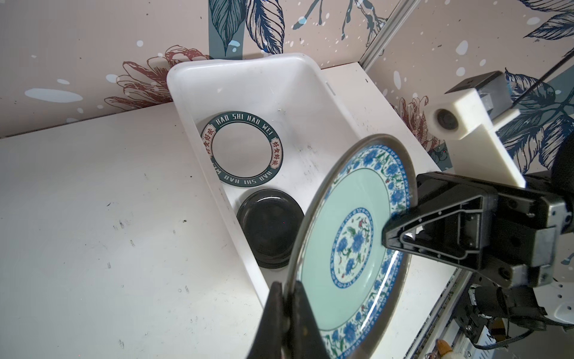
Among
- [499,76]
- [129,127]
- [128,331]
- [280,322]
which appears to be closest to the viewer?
[280,322]

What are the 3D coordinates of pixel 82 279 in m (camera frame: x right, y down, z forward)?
(-0.307, 0.147, 0.304)

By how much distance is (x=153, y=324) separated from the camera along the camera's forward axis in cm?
31.0

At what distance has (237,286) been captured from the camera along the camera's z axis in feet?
1.199

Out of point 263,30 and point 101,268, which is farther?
point 263,30

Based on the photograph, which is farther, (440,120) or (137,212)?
(137,212)

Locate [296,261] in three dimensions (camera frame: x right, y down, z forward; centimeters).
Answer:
(0.5, 3.6, 9.0)

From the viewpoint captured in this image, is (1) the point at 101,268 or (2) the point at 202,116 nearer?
(1) the point at 101,268

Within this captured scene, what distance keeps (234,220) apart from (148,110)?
34.9 centimetres

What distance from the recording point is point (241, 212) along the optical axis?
0.402m

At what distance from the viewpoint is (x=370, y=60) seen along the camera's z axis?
0.826m

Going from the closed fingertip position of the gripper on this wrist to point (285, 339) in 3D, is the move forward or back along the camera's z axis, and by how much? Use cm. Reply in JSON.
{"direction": "back", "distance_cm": 2.0}

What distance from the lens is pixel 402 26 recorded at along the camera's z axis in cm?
70.7

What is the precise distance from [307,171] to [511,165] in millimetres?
380

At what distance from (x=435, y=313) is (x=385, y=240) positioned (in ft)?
1.627

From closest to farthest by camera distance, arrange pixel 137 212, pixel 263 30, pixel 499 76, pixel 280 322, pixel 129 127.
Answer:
pixel 280 322 → pixel 499 76 → pixel 137 212 → pixel 129 127 → pixel 263 30

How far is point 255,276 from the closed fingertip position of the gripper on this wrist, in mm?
173

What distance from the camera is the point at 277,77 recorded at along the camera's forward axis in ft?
1.539

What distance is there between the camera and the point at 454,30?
1.969ft

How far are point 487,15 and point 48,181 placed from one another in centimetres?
104.2

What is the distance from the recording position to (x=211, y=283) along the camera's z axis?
1.161ft

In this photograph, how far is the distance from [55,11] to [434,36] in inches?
35.29

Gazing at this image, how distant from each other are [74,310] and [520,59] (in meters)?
1.042

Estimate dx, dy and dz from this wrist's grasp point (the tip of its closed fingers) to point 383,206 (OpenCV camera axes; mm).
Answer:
(79, -27, 68)

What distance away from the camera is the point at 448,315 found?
48.9 cm

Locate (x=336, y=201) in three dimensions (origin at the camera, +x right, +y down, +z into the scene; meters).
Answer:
(0.031, 0.015, 0.123)

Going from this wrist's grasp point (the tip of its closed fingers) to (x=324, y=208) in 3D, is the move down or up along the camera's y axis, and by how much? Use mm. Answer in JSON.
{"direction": "up", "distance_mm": 33}
